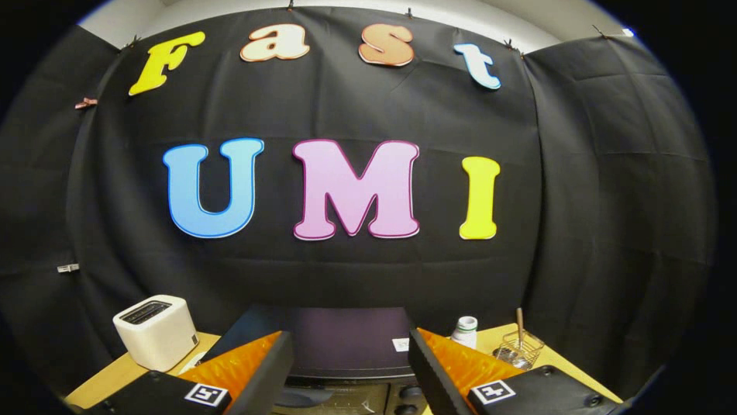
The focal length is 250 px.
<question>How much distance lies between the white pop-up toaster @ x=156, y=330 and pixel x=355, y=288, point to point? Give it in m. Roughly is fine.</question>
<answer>Looks like 0.55 m.</answer>
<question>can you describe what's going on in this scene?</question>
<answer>a wide fisheye view shows a black cloth backdrop with big colorful letters on it. below it are light wood surfaces with a white toaster on the left, a dark flat-topped appliance in the middle, and a small white container and a wire basket on the right. the gripper's two orange and black fingers reach in from the bottom.</answer>
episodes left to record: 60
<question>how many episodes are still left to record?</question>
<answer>there are 60 episodes left to record.</answer>
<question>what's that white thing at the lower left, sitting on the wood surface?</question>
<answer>a toaster</answer>
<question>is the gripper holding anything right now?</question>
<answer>no, its fingers are open with nothing between them.</answer>
